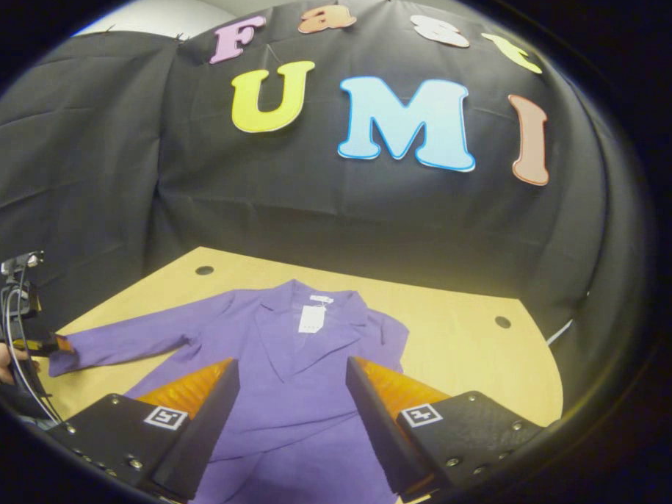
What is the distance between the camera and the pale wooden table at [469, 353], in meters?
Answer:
I'd estimate 0.381m.
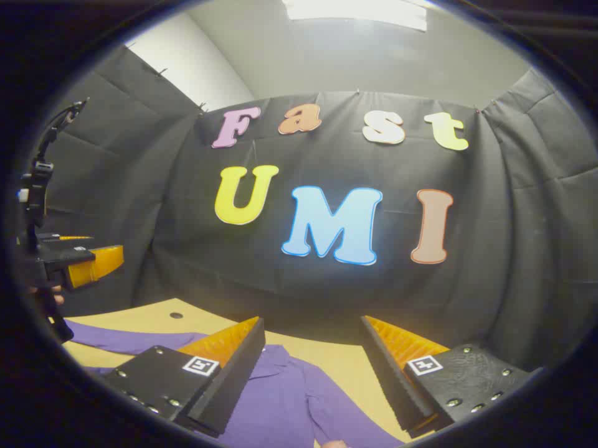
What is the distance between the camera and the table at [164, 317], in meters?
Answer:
I'd estimate 0.516m.
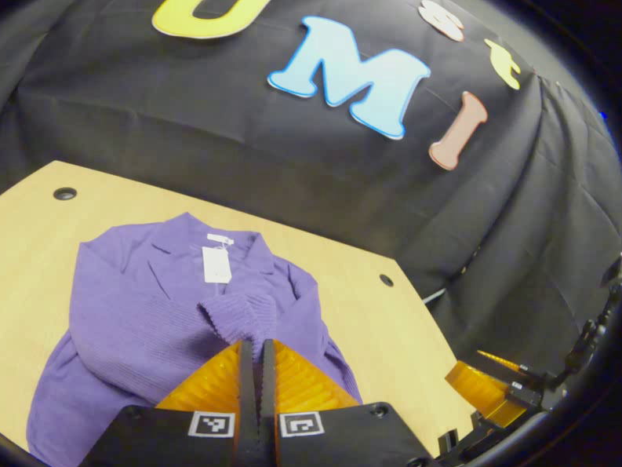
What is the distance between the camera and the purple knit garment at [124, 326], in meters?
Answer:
I'd estimate 0.219m.
